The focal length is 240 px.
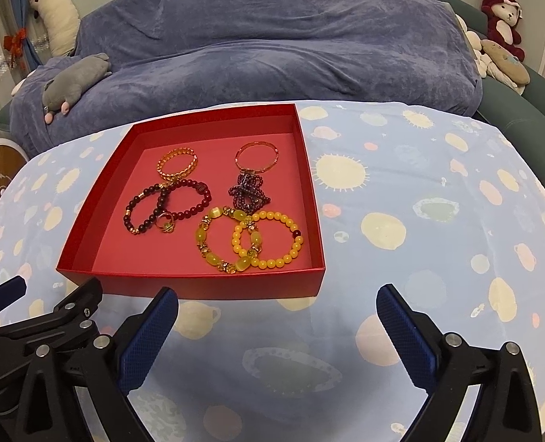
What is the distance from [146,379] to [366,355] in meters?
0.178

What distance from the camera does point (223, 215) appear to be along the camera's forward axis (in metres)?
0.251

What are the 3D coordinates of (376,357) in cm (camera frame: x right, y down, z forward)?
(7.9, 10.5, 15.5)

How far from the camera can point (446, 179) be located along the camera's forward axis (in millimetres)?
268

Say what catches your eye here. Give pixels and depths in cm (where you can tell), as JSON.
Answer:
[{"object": "thin rose-gold bangle", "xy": [257, 156]}, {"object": "shallow red box", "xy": [197, 286], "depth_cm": 16.9}, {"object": "purple beaded strand", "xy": [249, 193]}, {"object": "gold bangle", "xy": [178, 162]}]

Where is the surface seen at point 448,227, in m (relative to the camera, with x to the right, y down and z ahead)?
(0.194, 0.007, 0.221)

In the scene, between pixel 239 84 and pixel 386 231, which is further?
pixel 239 84

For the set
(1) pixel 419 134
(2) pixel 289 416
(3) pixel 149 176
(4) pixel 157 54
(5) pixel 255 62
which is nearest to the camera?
(2) pixel 289 416

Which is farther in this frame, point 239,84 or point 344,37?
point 344,37

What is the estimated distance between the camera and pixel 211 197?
0.263 metres

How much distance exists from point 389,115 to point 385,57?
2.047 feet

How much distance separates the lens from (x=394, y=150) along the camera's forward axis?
0.304 metres

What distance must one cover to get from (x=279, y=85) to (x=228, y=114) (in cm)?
53.4

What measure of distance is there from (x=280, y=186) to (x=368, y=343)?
0.600 feet

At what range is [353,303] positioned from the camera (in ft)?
0.608

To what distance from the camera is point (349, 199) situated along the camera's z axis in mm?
254

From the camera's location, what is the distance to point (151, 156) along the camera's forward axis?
327 mm

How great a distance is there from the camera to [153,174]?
0.301m
